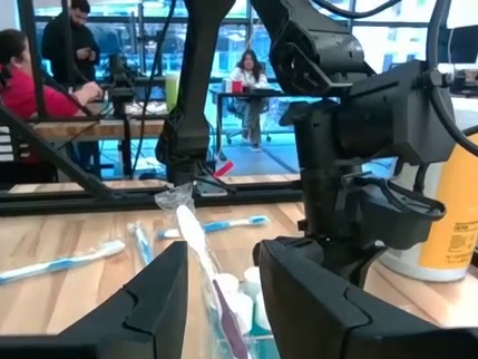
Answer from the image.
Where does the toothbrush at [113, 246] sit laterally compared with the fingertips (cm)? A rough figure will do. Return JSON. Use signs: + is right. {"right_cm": -13}
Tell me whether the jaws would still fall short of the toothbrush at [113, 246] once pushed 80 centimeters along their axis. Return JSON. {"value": false}
